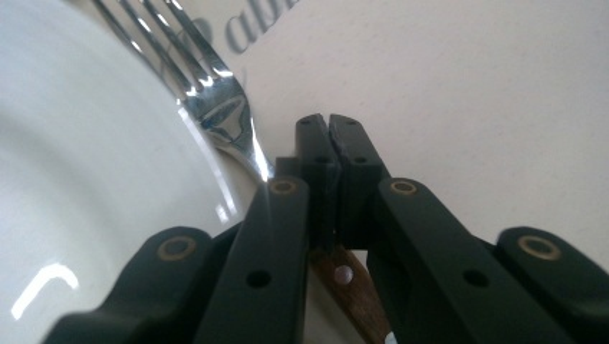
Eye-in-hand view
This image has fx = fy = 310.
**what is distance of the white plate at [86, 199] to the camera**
3 inches

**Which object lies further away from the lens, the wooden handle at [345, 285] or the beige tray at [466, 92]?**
the beige tray

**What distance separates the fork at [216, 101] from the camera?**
4 inches

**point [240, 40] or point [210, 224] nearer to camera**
point [210, 224]

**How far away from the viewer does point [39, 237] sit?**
4 inches

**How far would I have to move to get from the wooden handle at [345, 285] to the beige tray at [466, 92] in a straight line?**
3 inches

